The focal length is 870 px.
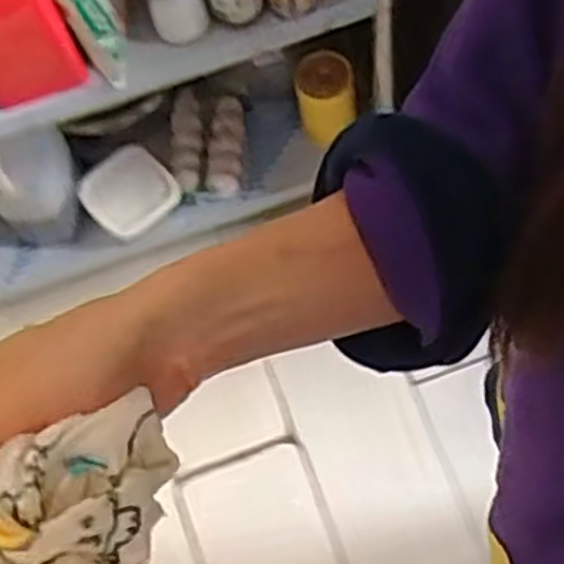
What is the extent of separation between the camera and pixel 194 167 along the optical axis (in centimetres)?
140.2

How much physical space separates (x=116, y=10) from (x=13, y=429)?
0.864m

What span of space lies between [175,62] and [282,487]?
0.629 m

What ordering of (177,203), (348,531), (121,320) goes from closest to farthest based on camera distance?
(121,320) < (348,531) < (177,203)

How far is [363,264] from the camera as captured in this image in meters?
0.348

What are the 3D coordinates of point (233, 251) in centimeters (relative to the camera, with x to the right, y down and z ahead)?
(-1.8, -1.1, 33.2)

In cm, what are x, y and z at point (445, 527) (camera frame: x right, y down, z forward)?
(23.7, 35.6, 123.0)

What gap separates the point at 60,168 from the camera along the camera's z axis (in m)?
1.251

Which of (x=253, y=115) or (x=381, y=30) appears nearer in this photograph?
(x=381, y=30)

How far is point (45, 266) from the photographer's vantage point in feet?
4.534

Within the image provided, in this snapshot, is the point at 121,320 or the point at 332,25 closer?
the point at 121,320

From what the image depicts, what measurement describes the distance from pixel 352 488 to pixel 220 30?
24.58 inches

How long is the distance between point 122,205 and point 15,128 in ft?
0.962

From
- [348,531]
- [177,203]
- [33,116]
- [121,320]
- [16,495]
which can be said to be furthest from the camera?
[177,203]

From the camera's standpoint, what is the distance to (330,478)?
47.60 inches

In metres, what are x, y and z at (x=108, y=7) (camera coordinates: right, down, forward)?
(-0.197, -0.311, 1.060)

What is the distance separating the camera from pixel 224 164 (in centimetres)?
138.5

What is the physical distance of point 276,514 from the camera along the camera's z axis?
4.291 feet

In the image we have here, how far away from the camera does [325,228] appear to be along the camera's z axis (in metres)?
0.345

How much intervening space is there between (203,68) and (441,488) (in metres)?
0.655

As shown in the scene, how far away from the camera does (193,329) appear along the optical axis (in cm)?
31.6

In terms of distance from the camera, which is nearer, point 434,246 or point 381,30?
point 434,246

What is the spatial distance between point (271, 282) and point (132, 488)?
0.094 meters
